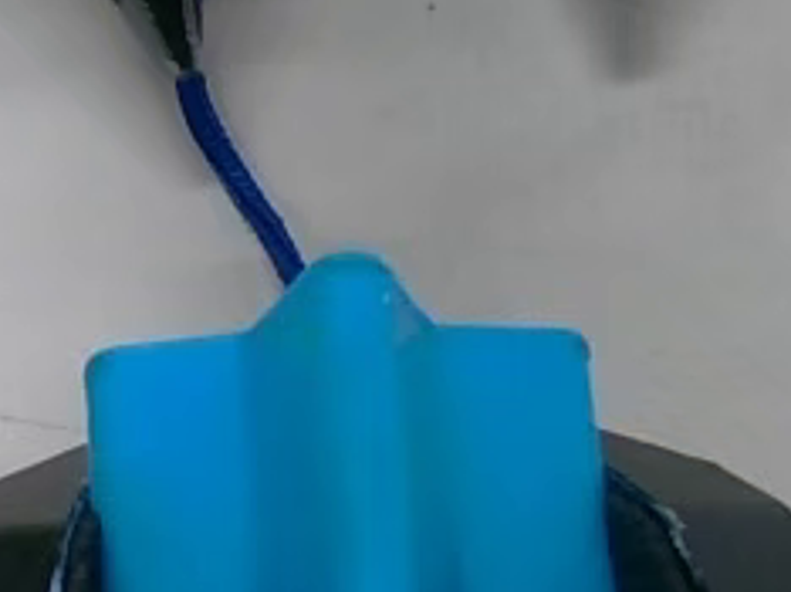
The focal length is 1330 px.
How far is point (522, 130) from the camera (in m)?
0.118
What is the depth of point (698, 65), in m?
0.120
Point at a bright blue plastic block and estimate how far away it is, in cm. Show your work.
Pixel: (349, 492)
Edge pixels: (105, 557), (602, 531)
Apparent span = sqrt((602 - 105)^2 + (557 - 531)^2) = 498 px
Physical span ≈ 3.0 cm
Distance from the camera = focal length * physical span / apparent span = 1330 * 3.0 / 498 = 8.0 cm
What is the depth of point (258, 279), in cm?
11.4
